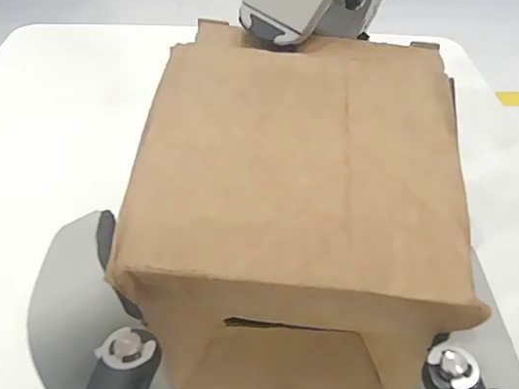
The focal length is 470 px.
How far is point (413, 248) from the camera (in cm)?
10.4
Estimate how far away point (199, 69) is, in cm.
12.9
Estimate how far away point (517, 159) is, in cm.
46.1
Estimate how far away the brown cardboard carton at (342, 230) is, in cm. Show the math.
Physical size ~ 7.9 cm
Edge pixels: (122, 206), (469, 245)
Size in pixels = sqrt((469 - 122)**2 + (245 - 206)**2) = 349 px
Depth = focal length * physical size / size in pixels = 470 * 7.9 / 349 = 10.6 cm
